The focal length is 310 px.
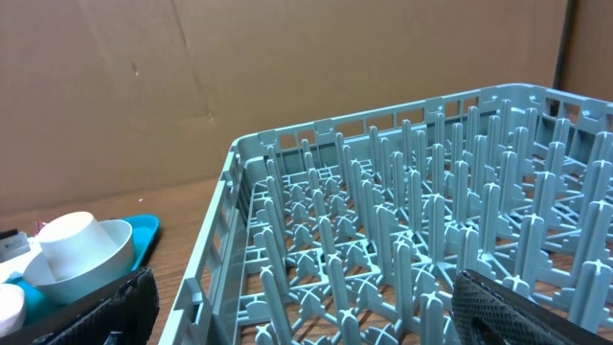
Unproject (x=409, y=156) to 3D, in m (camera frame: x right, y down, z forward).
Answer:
(0.163, -0.023, 0.479)

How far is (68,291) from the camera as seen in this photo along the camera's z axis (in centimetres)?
34.8

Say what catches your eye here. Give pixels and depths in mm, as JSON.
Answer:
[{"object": "white cup", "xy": [66, 240], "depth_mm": 353}, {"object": "rack", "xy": [382, 240], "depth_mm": 294}, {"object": "grey bowl", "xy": [118, 254], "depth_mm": 374}]

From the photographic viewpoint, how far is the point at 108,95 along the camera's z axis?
0.553 meters

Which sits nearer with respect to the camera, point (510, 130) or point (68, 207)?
point (510, 130)

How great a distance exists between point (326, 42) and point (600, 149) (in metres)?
0.406

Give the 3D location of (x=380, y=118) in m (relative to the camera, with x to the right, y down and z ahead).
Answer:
(0.132, -0.090, 0.531)

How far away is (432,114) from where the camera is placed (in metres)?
0.494

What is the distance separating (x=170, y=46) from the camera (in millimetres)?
525

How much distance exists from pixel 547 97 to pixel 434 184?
8.64 inches

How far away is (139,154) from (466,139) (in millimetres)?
589

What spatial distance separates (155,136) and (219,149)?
0.401 ft

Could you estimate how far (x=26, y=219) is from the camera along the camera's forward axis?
1.995ft

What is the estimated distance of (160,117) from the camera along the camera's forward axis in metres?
0.578

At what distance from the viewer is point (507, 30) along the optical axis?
0.556m

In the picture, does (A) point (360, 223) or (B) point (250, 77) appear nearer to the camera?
(A) point (360, 223)

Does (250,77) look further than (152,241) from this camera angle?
Yes

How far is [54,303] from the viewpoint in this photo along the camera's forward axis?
0.368m
